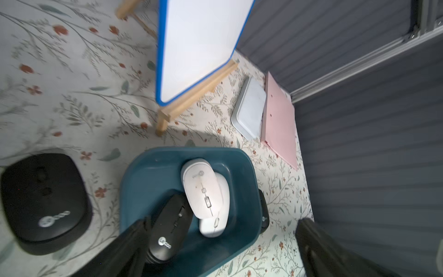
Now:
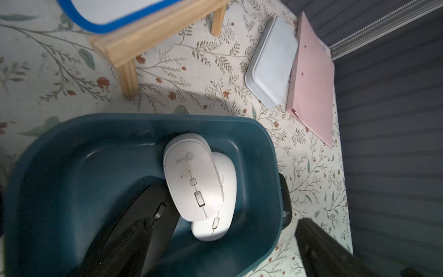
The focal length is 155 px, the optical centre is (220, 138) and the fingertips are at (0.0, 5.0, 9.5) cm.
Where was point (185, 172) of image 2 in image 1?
[198, 184]
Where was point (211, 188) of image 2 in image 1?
[215, 195]
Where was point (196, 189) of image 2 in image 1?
[205, 195]
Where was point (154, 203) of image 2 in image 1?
[178, 206]
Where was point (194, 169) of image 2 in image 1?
[204, 182]
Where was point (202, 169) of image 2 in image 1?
[209, 182]
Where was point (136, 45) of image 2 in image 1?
[180, 111]
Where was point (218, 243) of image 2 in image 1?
[217, 239]
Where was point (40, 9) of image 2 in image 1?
[111, 82]
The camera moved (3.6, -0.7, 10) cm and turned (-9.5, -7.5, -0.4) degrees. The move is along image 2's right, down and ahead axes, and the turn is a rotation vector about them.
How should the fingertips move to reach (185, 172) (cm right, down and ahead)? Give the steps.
Same point in image 1: (198, 184)
Lens distortion: small
Without the rotation = (198, 184) rotated by (9.5, 7.5, 0.4) degrees = (219, 157)
Parallax in x = 219 - 185 = 34 px
Pixels from centre = 219 - 220 = -1 px
Depth = (focal length * move right - pixels from centre * move ahead) / parallax = (155 * 3.6 - (-1) * 10) / 34 = (558 - (-10)) / 34 = 568 / 34 = 16.7 cm
Right of the camera: about -3.8 cm
Down from the camera: about 3.4 cm
Offset = (right, down, depth) - fingertips = (-3.8, 3.4, 16.7) - (0.0, 5.0, 9.5) = (-3.8, -1.6, 7.2) cm
Between the fingers? no
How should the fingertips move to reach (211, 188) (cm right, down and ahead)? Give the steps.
Same point in image 1: (215, 195)
Lens distortion: small
Without the rotation = (215, 195) rotated by (9.5, 7.5, 0.4) degrees = (235, 167)
Parallax in x = 235 - 211 = 24 px
Pixels from centre = 235 - 220 = 15 px
Depth = (focal length * move right - pixels from centre * move ahead) / parallax = (155 * 3.6 - 15 * 10) / 24 = (558 - 150) / 24 = 408 / 24 = 17.0 cm
Right of the camera: about -1.0 cm
Down from the camera: about 5.1 cm
Offset = (right, down, depth) - fingertips = (-1.0, 5.1, 17.0) - (0.0, 5.0, 9.5) = (-1.0, 0.1, 7.5) cm
Between the fingers? no
